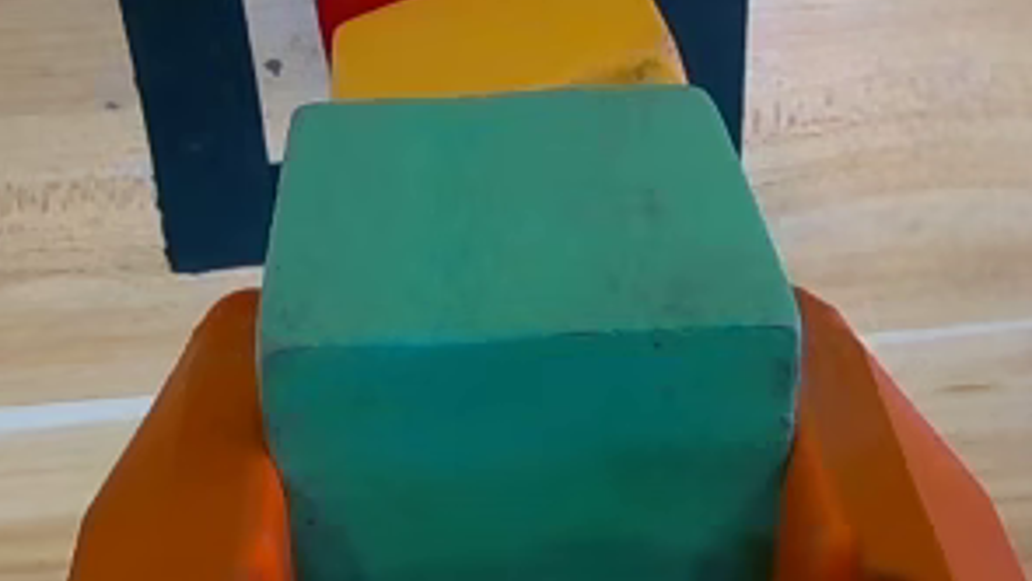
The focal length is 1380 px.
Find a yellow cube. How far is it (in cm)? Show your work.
Pixel: (564, 15)
Endpoints: (340, 27), (654, 7)
Apparent size = √((654 − 340)² + (27 − 7)²) = 315 px
Real size ≈ 3.9 cm
Distance from the camera = focal length × real size ÷ apparent size = 1380 × 3.9 ÷ 315 = 17.1 cm
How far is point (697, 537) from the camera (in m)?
0.117
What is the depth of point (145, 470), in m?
0.111
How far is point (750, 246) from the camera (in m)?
0.113
